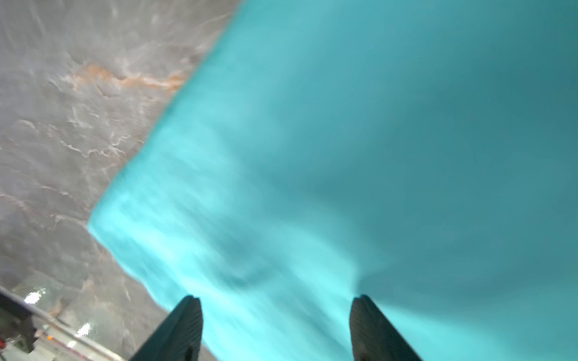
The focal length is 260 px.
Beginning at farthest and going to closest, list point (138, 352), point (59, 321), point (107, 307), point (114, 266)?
point (59, 321)
point (107, 307)
point (114, 266)
point (138, 352)

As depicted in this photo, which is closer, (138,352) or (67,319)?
(138,352)

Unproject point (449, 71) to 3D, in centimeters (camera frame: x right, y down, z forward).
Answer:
(4.5, -2.9, 7.6)

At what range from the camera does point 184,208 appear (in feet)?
0.382

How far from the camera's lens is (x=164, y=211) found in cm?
12.3

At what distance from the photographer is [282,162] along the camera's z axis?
93 mm

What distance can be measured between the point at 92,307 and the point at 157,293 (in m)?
0.086

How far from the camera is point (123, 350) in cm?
21.7

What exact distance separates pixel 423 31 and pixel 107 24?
116 millimetres

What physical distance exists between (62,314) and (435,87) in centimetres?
31.5

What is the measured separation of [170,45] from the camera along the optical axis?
94mm

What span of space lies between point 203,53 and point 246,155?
39 millimetres

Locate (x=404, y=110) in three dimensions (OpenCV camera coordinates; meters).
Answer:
(0.035, -0.020, 0.081)

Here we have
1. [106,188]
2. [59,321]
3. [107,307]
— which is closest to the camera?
[106,188]

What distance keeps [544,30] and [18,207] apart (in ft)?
0.906

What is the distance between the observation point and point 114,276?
171mm

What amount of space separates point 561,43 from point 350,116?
0.177 feet

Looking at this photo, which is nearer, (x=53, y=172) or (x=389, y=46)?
(x=389, y=46)

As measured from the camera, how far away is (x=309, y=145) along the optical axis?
89mm

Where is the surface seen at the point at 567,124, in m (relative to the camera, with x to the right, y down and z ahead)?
(0.077, -0.015, 0.077)

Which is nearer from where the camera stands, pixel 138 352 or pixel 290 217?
pixel 138 352

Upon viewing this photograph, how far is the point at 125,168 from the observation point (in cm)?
12.5

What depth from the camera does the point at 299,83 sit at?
0.273ft
